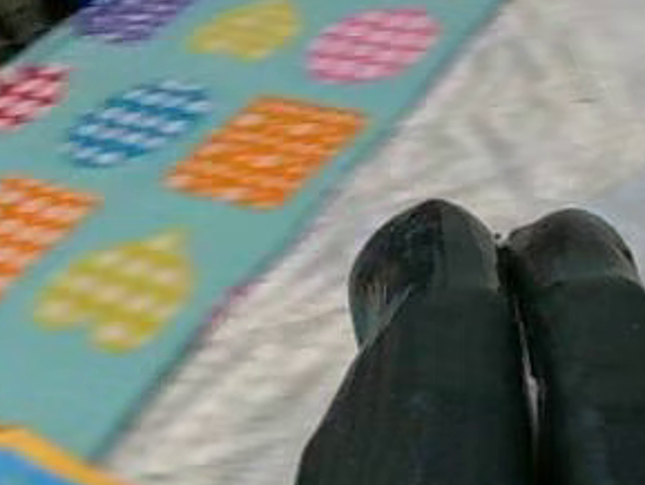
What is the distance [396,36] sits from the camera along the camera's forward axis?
85.5cm

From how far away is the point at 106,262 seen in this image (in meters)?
0.717

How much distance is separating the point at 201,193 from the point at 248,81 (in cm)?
16.2

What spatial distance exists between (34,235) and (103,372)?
0.630ft

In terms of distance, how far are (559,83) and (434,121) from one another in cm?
11.0

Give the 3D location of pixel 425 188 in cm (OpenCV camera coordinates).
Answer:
(7.8, -4.0, 68.1)

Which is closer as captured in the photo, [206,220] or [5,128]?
[206,220]

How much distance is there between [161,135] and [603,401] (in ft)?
2.615

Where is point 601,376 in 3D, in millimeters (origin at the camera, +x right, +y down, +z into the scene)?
(20, 10, 64)

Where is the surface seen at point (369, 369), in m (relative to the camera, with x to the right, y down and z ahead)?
(0.004, 0.010, 0.069)

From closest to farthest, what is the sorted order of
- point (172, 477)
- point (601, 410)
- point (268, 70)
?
point (601, 410) < point (172, 477) < point (268, 70)

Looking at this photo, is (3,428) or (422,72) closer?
(3,428)

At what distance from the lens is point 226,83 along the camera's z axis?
2.861 feet

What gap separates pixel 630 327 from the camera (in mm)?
68

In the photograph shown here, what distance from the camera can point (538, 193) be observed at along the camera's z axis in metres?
0.642

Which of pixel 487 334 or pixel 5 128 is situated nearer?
pixel 487 334

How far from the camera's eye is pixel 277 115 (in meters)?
0.811

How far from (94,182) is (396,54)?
11.47 inches

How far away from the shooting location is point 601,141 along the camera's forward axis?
665 mm

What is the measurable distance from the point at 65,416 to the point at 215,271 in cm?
14.3

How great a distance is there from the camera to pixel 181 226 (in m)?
0.726

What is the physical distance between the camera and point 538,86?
29.10 inches

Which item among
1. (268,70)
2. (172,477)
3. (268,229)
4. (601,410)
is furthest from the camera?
(268,70)
